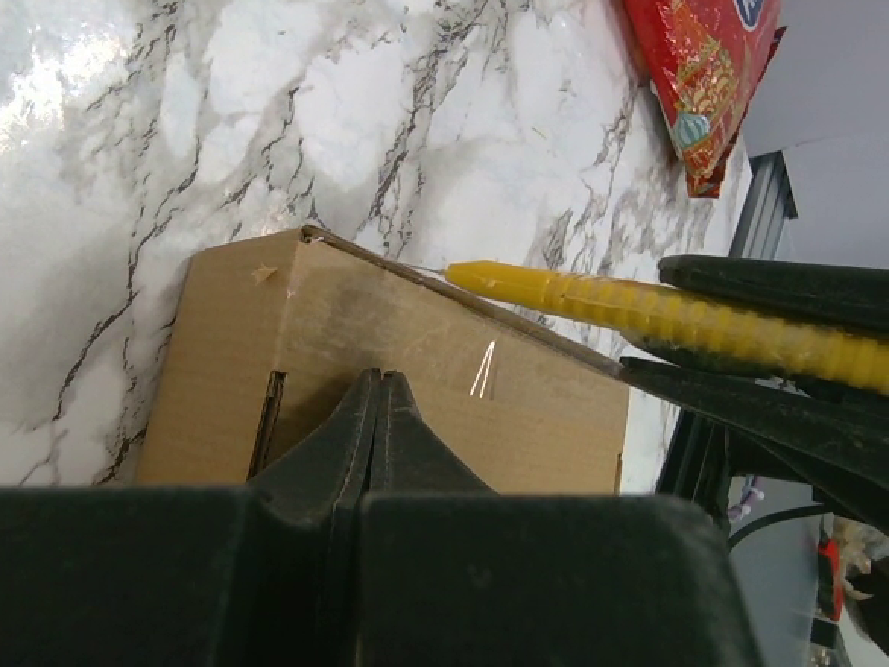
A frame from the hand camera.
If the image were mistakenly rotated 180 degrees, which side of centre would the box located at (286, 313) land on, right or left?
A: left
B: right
B
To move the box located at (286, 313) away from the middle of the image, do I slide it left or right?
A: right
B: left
B
